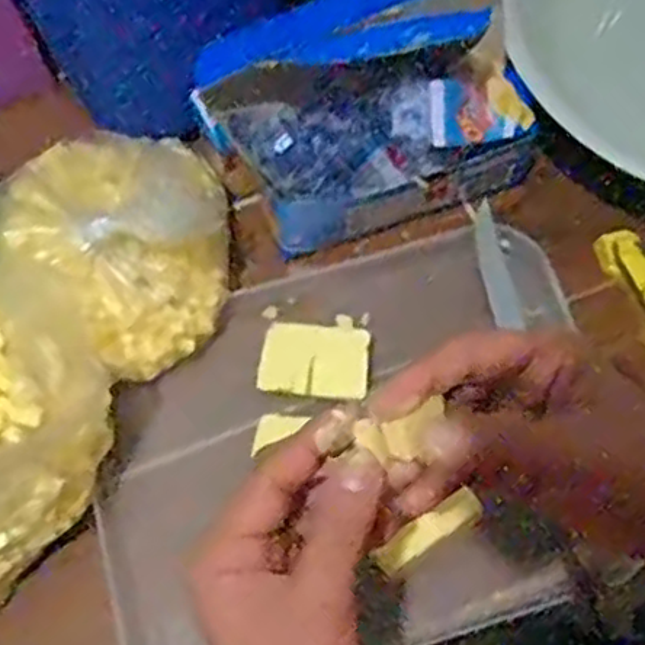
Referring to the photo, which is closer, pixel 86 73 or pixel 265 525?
pixel 265 525

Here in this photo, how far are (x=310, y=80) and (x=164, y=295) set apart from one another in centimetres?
15.6

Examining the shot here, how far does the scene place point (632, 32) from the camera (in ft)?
2.572

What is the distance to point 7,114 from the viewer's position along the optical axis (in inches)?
24.21

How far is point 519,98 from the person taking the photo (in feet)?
1.809

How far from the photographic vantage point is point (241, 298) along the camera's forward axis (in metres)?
0.571

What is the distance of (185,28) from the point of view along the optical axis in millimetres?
586

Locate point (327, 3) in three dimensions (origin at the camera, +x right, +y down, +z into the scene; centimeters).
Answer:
(0.4, -20.4, 56.7)

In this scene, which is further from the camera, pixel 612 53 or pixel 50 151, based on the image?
pixel 612 53

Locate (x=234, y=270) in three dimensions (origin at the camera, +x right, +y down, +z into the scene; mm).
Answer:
(-59, -34, 594)

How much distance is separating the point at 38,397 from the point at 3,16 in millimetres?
262

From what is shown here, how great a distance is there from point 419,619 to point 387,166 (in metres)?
0.276

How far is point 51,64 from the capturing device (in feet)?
1.960

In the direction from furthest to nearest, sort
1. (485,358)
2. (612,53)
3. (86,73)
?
1. (612,53)
2. (86,73)
3. (485,358)

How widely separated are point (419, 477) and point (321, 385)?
0.216m

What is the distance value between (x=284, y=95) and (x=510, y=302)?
0.647ft

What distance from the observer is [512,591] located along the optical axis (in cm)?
48.3

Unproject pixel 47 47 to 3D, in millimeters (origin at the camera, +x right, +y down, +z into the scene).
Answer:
(-180, -180, 592)

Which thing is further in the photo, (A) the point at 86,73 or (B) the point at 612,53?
(B) the point at 612,53

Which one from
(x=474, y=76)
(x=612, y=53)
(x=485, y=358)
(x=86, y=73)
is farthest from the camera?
(x=612, y=53)

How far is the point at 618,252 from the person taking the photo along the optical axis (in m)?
0.567

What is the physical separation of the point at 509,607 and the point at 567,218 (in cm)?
26.7

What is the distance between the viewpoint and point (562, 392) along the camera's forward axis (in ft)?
1.050
